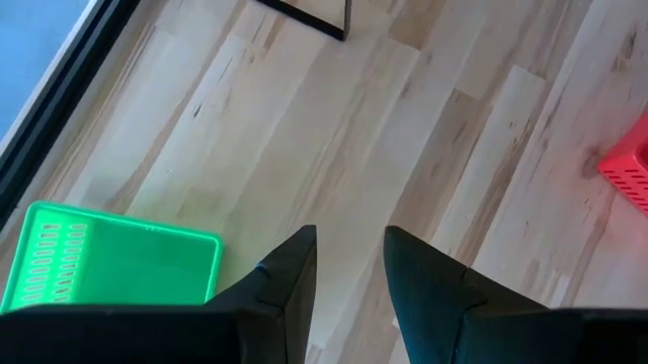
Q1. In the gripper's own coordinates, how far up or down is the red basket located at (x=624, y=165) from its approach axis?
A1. The up/down offset of the red basket located at (x=624, y=165) from the tool axis, in the gripper frame, is 2.2 cm down.

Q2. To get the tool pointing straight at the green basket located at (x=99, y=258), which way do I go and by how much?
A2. The offset is 22.1 cm to the left and 11.2 cm down.

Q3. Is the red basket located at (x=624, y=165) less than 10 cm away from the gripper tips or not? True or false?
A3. False.

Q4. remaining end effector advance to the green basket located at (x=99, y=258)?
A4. About 16.3 cm along the axis.

